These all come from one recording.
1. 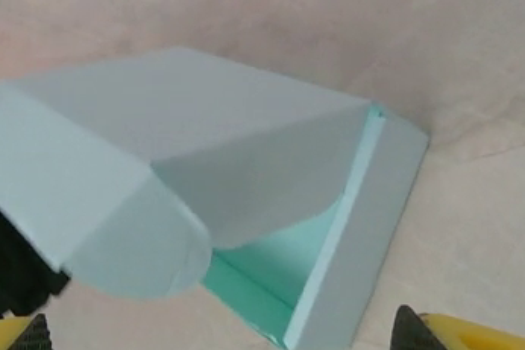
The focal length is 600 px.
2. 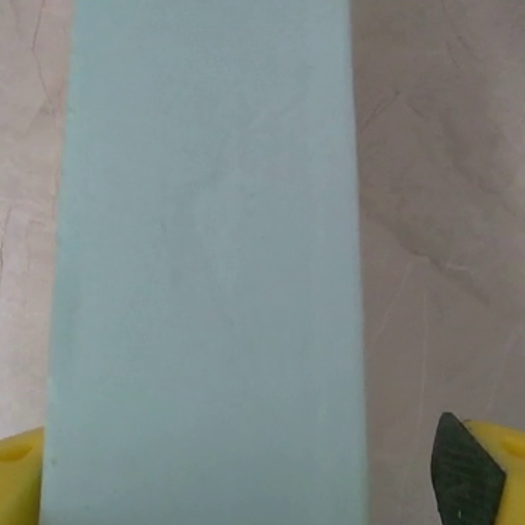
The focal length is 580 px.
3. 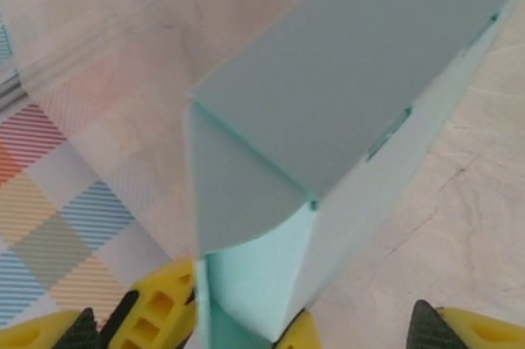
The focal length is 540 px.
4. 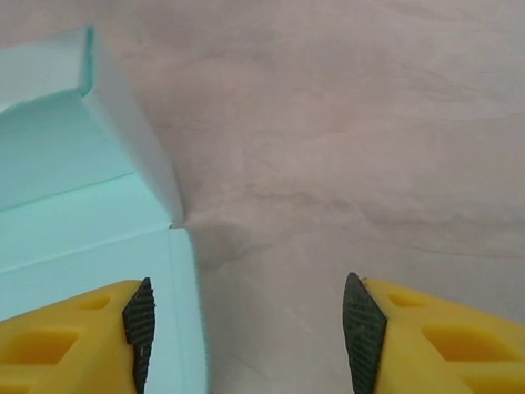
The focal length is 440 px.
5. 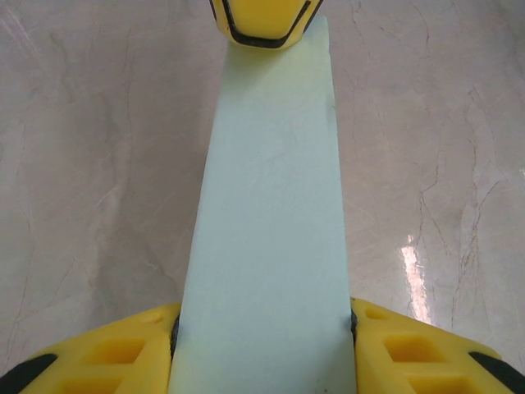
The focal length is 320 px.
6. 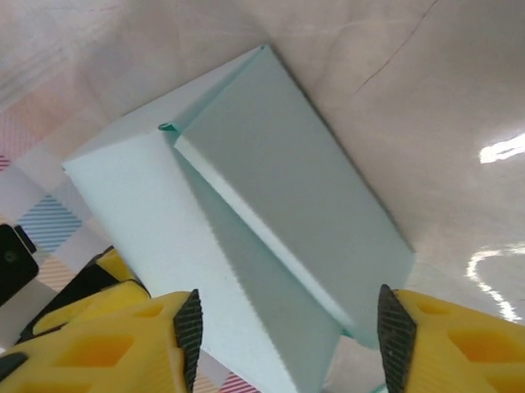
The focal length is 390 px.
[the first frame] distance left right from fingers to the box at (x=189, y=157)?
Left: 0.9 cm.
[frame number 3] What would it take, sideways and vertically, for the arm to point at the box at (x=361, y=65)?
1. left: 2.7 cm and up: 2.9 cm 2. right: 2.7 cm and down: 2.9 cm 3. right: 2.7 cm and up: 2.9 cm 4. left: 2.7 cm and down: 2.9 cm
3. right: 2.7 cm and up: 2.9 cm
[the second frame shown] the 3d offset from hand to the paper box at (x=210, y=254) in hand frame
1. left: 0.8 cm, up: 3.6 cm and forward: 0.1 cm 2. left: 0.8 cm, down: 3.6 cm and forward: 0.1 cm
1. left: 0.8 cm, up: 3.6 cm and forward: 0.1 cm
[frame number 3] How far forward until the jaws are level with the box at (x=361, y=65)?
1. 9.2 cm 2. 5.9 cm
2. 5.9 cm
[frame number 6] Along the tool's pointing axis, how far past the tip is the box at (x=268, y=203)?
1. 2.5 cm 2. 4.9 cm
1. 2.5 cm
